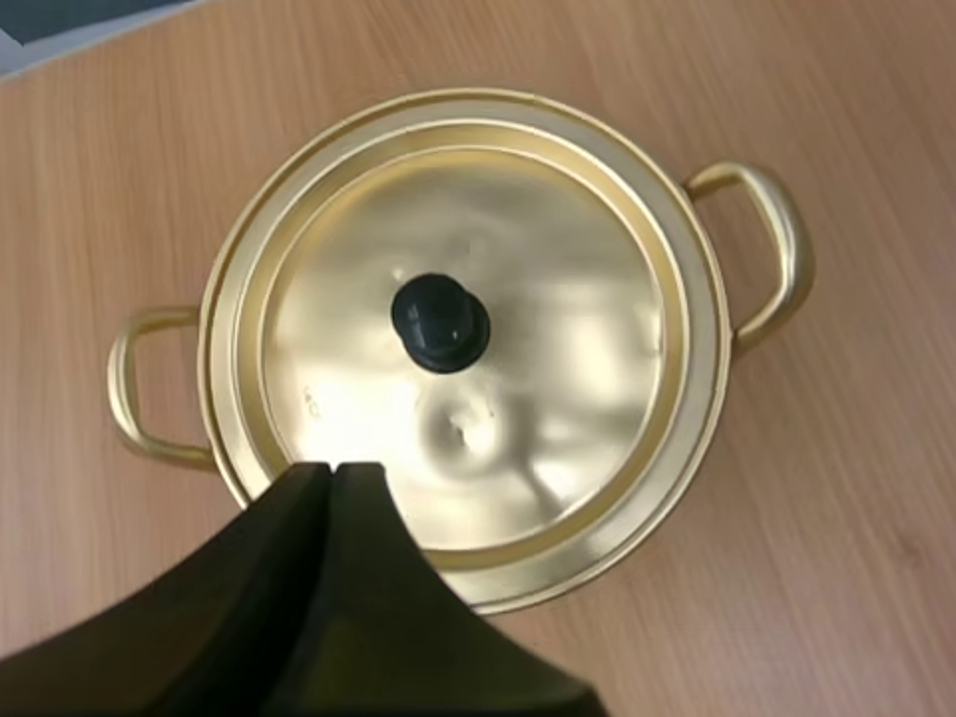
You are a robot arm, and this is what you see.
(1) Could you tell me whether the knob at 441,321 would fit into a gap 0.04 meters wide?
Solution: yes
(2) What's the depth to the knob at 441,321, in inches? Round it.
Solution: It's about 9 inches away.
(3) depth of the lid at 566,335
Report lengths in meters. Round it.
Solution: 0.24 meters or so.
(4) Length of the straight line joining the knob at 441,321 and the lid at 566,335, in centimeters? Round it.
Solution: Straight line: 5 centimeters.
